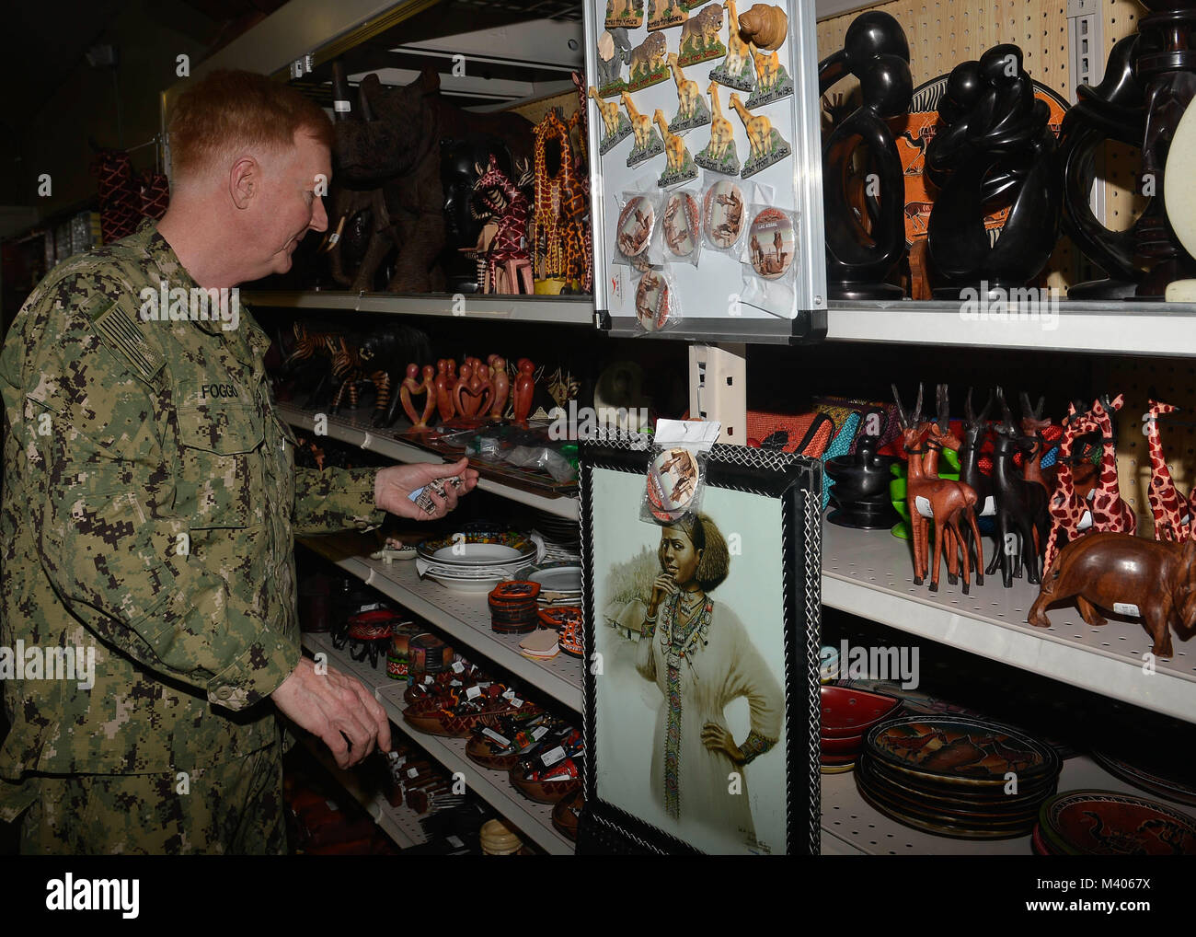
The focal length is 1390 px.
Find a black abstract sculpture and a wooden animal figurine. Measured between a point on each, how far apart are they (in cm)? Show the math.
Black abstract sculpture: pixel (880, 171), depth ≈ 151.4 cm
Wooden animal figurine: pixel (1015, 507), depth ≈ 144.3 cm
Gap across the image ≈ 38.5 cm
Depth gap = 151.4 - 144.3 = 7.1 cm
Total distance = sqrt(gap across the image^2 + depth gap^2) = sqrt(38.5^2 + 7.1^2) = 39.1 cm
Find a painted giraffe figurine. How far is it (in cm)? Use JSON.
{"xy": [1164, 483], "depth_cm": 136.5}
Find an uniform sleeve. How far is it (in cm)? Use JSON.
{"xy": [127, 521], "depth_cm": 169.9}
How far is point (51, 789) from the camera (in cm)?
192.9
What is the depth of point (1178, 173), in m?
1.242
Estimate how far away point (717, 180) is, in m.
1.552
